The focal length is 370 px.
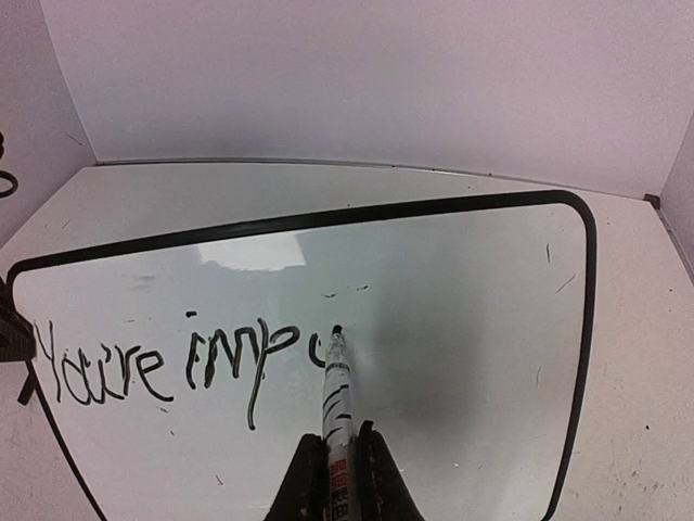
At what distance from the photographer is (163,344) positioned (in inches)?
5.97

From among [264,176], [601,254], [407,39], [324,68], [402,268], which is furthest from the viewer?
[264,176]

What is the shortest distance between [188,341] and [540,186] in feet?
1.709

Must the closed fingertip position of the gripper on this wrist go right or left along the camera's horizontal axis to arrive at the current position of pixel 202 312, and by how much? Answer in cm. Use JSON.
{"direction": "left", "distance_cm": 6.0}

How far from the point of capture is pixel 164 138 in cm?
66.8

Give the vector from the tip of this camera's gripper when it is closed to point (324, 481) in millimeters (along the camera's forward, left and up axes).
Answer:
(-23, 5, 5)

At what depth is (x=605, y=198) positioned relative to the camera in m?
0.458

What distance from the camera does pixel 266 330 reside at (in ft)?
0.492

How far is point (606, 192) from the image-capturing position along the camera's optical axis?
507 millimetres

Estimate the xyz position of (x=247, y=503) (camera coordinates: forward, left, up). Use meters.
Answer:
(0.170, 0.050, -0.130)

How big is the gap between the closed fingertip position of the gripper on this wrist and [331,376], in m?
0.032

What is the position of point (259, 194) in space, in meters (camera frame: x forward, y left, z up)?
(0.525, 0.115, 0.098)

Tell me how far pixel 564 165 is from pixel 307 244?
20.97 inches

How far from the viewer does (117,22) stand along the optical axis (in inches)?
19.51

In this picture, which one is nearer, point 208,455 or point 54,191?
point 208,455

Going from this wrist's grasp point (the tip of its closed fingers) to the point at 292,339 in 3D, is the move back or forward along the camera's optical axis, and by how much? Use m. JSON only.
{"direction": "forward", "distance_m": 0.057}

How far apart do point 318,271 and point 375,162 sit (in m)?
0.489

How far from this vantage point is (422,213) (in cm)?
14.1

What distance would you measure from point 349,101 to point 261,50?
15.9cm

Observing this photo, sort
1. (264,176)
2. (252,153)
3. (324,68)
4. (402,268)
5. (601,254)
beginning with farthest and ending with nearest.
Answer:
(252,153)
(264,176)
(324,68)
(601,254)
(402,268)

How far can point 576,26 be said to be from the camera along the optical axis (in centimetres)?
35.3

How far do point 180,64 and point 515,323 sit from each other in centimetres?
64.4

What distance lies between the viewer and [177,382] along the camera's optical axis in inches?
6.12

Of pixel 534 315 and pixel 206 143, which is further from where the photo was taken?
pixel 206 143

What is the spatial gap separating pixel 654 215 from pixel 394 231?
1.764ft

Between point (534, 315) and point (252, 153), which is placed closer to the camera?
point (534, 315)

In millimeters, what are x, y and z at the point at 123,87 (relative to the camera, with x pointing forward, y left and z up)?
(597, 427, 346)
